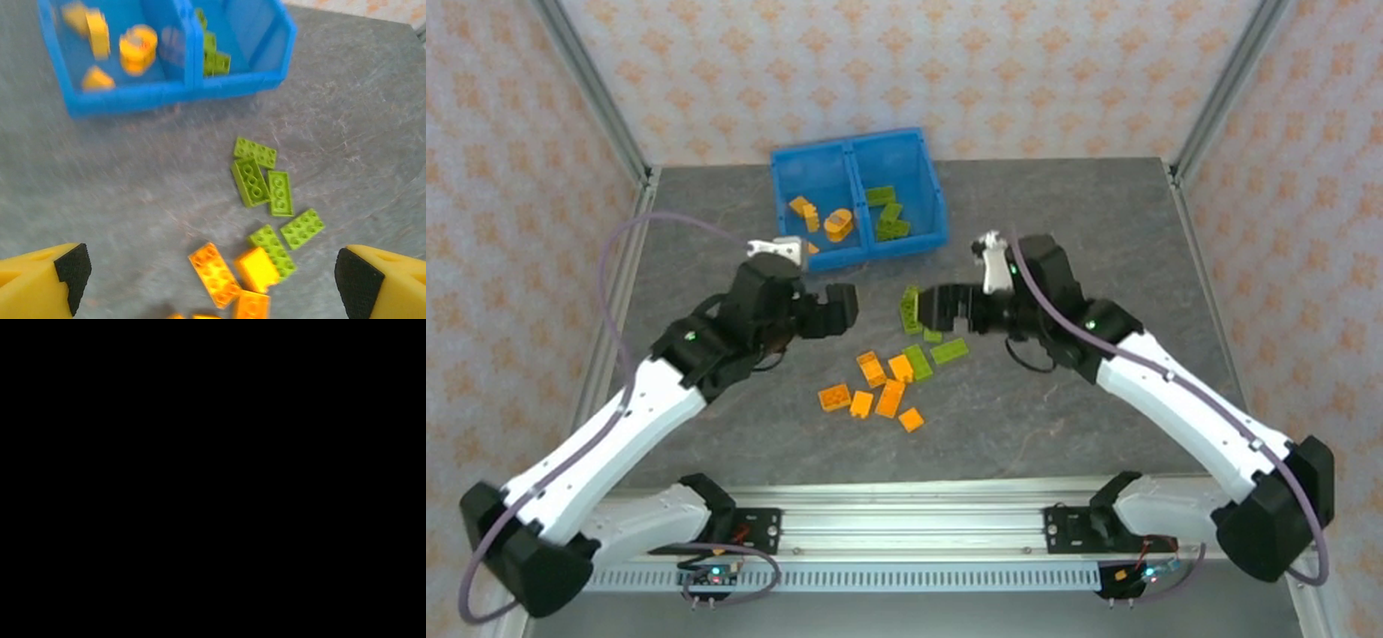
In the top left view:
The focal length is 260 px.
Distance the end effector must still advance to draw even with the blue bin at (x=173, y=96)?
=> About 0.28m.
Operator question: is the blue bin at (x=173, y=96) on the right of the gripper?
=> No.
